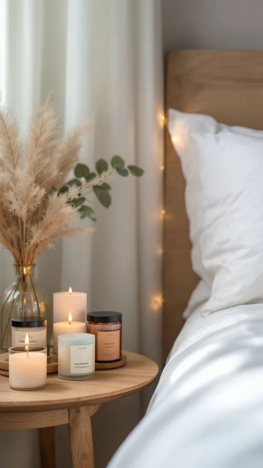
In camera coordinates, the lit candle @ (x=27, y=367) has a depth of 1.49 metres.
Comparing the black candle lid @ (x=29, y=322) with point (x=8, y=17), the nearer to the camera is the black candle lid @ (x=29, y=322).
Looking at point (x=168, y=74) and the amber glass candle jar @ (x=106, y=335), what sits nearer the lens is the amber glass candle jar @ (x=106, y=335).
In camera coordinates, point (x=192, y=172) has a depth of 1.92 metres.
